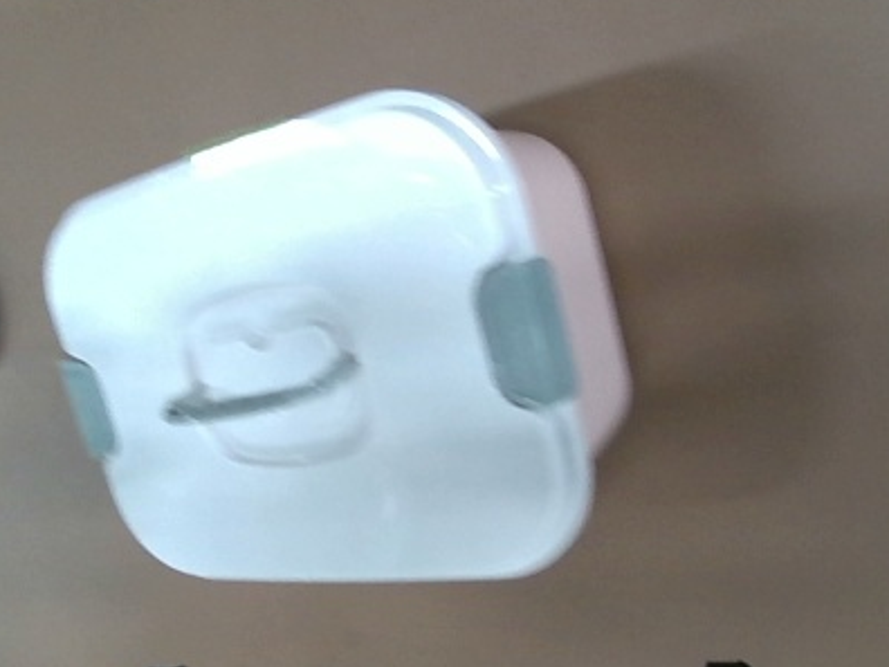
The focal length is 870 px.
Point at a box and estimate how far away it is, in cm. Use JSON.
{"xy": [322, 430], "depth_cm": 46.3}
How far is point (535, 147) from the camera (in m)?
0.48
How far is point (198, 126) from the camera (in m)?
0.64
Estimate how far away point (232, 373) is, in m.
0.48
